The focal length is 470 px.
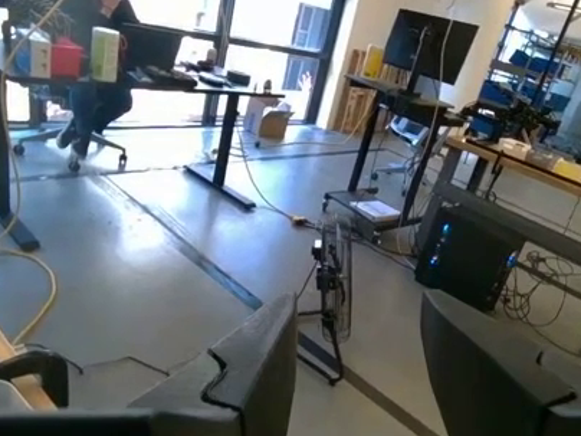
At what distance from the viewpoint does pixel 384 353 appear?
210.8cm

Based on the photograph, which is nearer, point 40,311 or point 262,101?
point 40,311

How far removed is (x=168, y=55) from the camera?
2.612 m

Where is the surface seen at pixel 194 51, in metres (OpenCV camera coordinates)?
(-0.860, -1.514, 4.313)

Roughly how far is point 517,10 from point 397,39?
2643mm

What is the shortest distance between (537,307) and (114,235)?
2.554 m

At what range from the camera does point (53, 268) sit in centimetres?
216.1

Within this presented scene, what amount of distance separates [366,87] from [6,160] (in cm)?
209.9

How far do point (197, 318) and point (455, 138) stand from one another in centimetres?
185.7

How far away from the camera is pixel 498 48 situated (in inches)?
190.59

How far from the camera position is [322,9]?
537.3 centimetres

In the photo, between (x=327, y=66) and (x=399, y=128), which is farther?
(x=327, y=66)

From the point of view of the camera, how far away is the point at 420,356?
2.158 m

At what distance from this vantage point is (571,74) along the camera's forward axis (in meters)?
4.100

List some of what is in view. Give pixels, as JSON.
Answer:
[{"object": "person", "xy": [84, 36]}]

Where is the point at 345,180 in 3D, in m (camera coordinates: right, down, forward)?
(0.524, -0.348, 4.340)

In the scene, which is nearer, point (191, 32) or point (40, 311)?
point (40, 311)

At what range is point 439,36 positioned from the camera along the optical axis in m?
2.769
